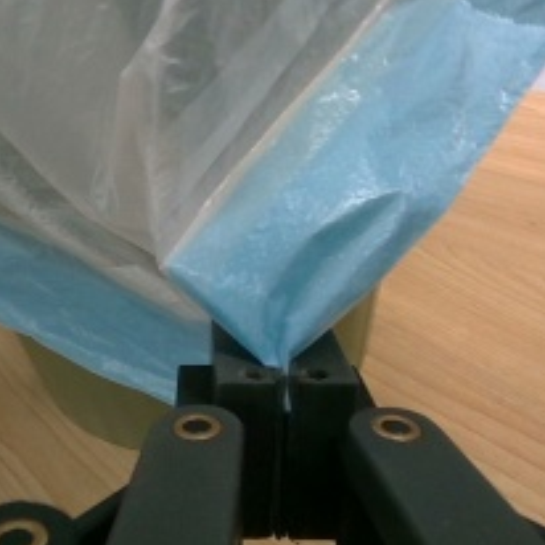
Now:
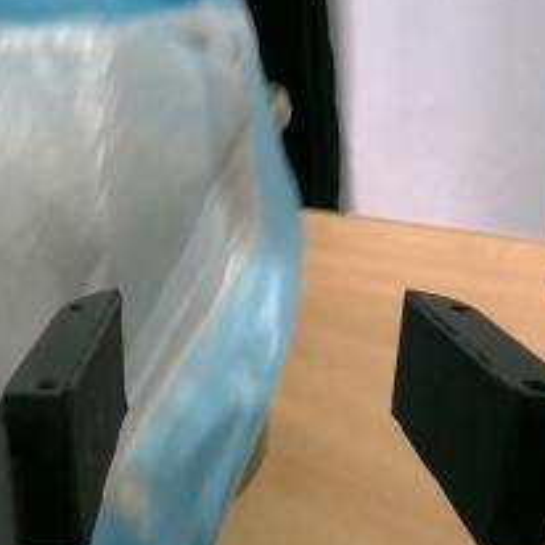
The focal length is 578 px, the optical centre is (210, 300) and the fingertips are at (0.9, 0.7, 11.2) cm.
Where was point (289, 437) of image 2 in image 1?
[397, 333]
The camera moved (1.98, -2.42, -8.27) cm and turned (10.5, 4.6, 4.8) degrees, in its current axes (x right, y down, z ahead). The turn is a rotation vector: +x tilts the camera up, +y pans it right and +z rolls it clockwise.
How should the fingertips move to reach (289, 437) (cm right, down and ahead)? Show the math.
Match in image 1: (397, 333)
Lens distortion: small
With the camera's turn undone = (397, 333) rotated by (-10.5, -4.6, -4.8) degrees = (357, 425)
Parallax in x = 357 − 289 = 68 px
Pixels from centre = 357 − 210 = 147 px
Depth = (focal length × move right − pixels from centre × move ahead) ÷ parallax = (578 × 1.98 − 147 × (-8.27)) ÷ 68 = (1144.44 − (-1215.69)) ÷ 68 = 2360.13 ÷ 68 = 34.7 cm
Right of the camera = (x − centre x) × depth ÷ focal length = (289 − 210) × 34.7 ÷ 578 = 4.7 cm
Down from the camera = (y − centre y) × depth ÷ focal length = (437 − 300) × 34.7 ÷ 578 = 8.2 cm
Offset = (right, down, depth) − fingertips = (4.7, 8.2, 34.7) − (0.9, 0.7, 11.2) = (3.8, 7.5, 23.5) cm
Between the fingers? no
